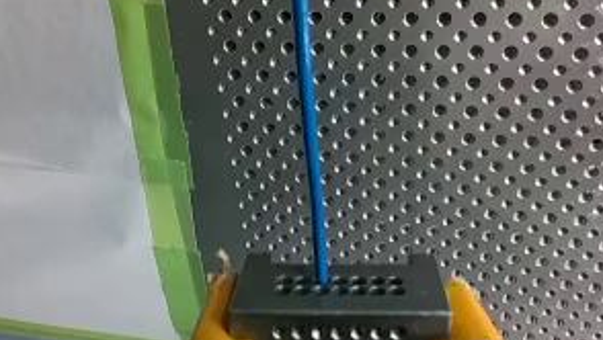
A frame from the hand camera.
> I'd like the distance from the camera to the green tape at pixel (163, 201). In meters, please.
0.512 m.
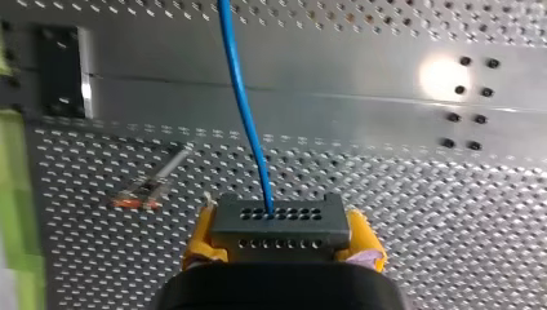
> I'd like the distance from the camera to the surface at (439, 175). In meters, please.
0.459 m.
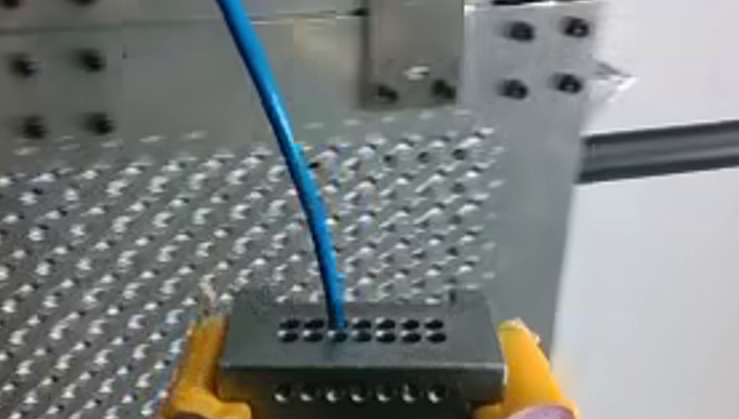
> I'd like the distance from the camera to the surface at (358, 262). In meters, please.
0.454 m.
